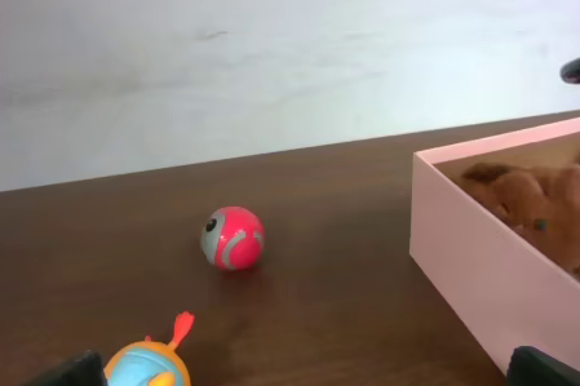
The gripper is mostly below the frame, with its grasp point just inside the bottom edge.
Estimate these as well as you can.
(1) Give the along-axis distance from the fingertip plane to the plush. I need it in centimeters.
Solution: ~21.5 centimetres
(2) I'm trying to aim at the blue-and-orange toy at <147, 376> — tell me the sideways and up/down shift. I need it in centimeters.
Solution: left 9.7 centimetres and down 11.5 centimetres
(3) How far is the box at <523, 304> laterally from where the fingertips are? I need it in centimeters.
Solution: right 12.3 centimetres
(4) In which lateral direction, left or right, does the plush sit relative to the gripper?
Solution: right
